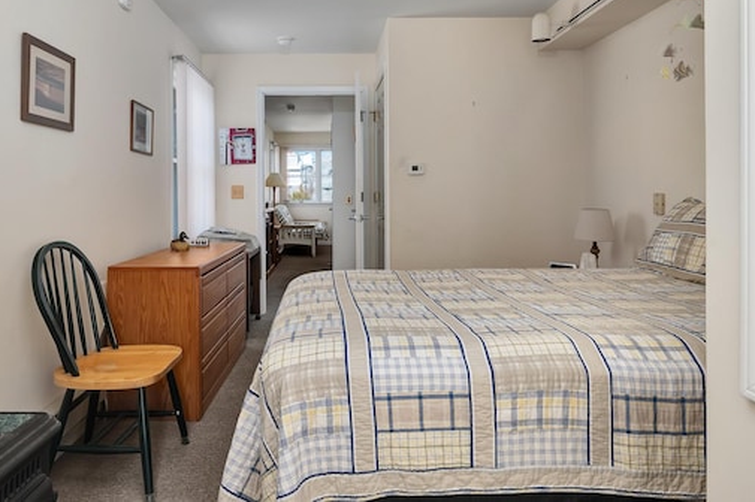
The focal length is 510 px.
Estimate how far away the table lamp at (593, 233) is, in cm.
320.1
